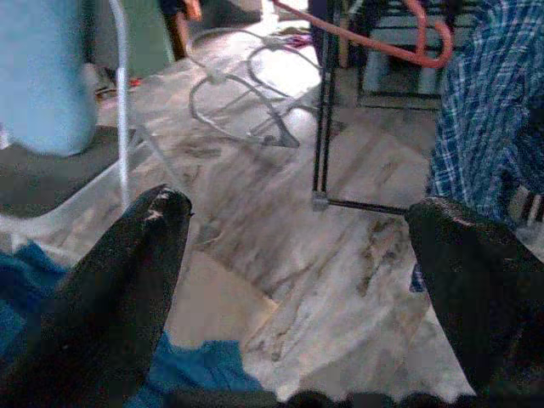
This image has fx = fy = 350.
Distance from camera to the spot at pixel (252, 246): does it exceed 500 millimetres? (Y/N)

Y.

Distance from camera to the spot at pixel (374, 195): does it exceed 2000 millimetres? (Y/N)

N.

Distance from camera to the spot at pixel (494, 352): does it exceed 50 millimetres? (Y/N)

Y.

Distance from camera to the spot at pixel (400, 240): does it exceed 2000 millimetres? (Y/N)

N.

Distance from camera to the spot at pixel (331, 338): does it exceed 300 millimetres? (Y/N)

Y.

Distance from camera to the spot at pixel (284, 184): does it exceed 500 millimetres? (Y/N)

Y.

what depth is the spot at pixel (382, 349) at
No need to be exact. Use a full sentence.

The photo places the spot at pixel (382, 349) at a depth of 735 millimetres.

